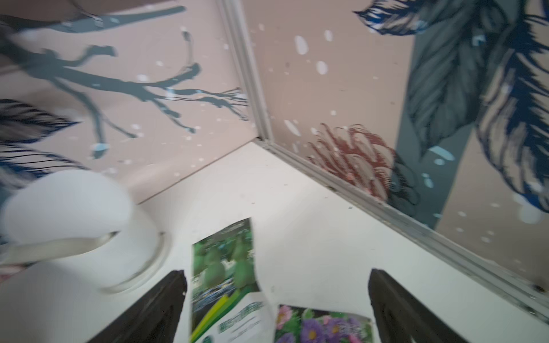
The camera sees the spot at pixel (235, 278) at a depth of 12 inches.
As far as I can tell, the spot at pixel (79, 273) is 11 inches from the camera.
The spot at pixel (89, 208) and the spot at pixel (79, 273) sit about 4 inches from each other.
The camera is separated from the spot at pixel (475, 272) by 10 inches.
The straight-line distance between the spot at pixel (235, 278) and the spot at pixel (447, 238) is 13 inches.
From where the picture was taken, the spot at pixel (89, 208) is about 12 inches away.
